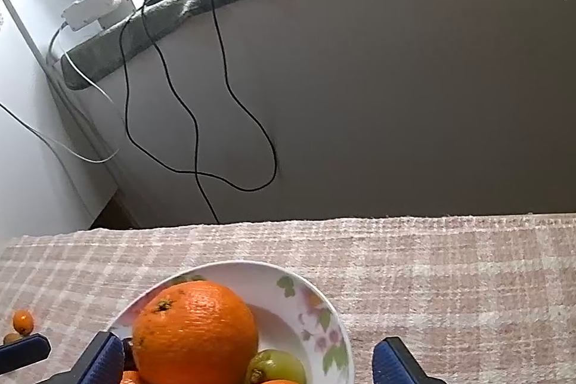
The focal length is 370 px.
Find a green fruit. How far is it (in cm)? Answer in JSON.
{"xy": [273, 364], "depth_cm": 17.9}
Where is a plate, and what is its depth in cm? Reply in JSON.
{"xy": [297, 321], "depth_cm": 20.9}
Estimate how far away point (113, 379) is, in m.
0.105
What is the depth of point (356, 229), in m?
0.274
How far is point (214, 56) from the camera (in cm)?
49.0
